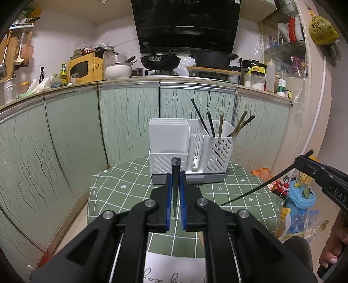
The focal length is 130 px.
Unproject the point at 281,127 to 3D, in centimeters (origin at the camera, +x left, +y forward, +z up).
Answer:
(-73.3, 69.3, 12.2)

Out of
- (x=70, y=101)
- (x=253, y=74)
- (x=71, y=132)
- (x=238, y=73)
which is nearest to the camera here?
(x=70, y=101)

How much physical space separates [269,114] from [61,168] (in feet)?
4.136

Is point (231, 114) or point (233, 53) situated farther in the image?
point (233, 53)

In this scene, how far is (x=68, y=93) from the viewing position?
1.693ft

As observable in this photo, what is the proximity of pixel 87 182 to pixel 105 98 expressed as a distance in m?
0.599

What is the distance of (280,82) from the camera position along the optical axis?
0.618 m

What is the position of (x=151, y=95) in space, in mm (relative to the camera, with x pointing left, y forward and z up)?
(135, 749, 293)

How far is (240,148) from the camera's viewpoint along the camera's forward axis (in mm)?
798

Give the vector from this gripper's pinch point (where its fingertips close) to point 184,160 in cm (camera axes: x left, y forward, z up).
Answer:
(-2.9, 23.5, -0.9)

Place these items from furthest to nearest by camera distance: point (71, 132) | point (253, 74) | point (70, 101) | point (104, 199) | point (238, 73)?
1. point (238, 73)
2. point (253, 74)
3. point (71, 132)
4. point (70, 101)
5. point (104, 199)

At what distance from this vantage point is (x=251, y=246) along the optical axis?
4.0cm

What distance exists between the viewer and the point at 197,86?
693mm

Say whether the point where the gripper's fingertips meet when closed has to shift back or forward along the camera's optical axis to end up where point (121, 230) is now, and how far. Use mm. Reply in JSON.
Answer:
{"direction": "back", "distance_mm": 69}

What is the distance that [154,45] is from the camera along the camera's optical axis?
101.7 cm

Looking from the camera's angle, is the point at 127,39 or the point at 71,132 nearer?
the point at 71,132

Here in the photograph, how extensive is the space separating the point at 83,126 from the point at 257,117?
108.3 cm

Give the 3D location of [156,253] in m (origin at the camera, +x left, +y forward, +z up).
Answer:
(0.036, 0.202, -0.219)

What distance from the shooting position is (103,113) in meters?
0.835

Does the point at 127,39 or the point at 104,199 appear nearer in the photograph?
the point at 104,199

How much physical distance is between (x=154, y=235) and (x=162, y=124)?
0.877 feet

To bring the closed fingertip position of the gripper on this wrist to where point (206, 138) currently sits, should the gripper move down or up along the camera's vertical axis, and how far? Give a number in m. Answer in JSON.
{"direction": "up", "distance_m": 0.052}

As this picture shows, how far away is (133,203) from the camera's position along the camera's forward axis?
31.9 centimetres

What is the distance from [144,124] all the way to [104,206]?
61.4 centimetres

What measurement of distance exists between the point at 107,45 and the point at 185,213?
1.387m

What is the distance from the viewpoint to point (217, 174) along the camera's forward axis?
1.289ft

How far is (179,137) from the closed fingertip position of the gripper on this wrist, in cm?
22.8
